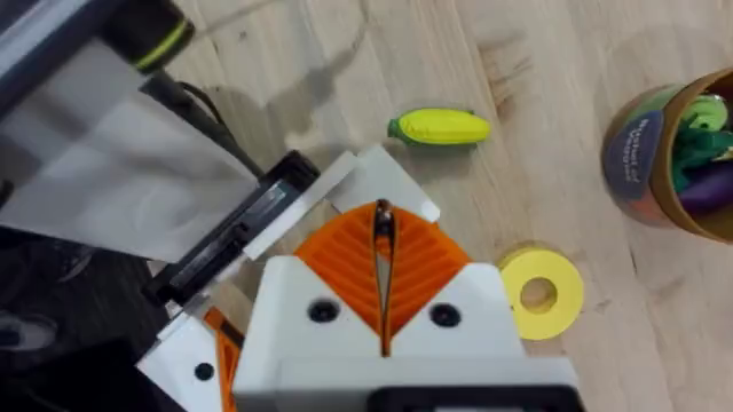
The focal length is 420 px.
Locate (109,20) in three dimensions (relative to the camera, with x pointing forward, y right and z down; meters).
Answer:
(0.089, -0.055, -0.038)

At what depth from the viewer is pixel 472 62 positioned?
0.388 m

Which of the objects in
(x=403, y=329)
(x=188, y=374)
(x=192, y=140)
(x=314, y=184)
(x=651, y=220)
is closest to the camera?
(x=403, y=329)

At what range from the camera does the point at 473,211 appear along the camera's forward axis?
40.3cm

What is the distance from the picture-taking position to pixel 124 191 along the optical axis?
14.5cm

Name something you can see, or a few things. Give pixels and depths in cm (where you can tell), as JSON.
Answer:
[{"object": "flat yellow disc", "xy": [538, 291], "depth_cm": 41.2}, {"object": "bucket", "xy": [676, 149]}, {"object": "vegetable", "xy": [441, 126], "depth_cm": 36.1}]

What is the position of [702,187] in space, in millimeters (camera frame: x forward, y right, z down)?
(367, 290, -11)

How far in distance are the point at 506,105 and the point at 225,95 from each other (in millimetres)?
260

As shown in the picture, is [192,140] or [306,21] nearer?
[192,140]

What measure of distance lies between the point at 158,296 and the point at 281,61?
25.0 centimetres

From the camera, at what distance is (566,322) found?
0.403m

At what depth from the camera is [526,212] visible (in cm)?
40.6

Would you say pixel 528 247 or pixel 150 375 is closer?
pixel 150 375

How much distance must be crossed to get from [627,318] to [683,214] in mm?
160

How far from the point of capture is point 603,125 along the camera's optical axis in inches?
15.74

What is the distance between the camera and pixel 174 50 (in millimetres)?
103

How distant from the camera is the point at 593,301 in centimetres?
41.9

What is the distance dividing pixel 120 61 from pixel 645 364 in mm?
515
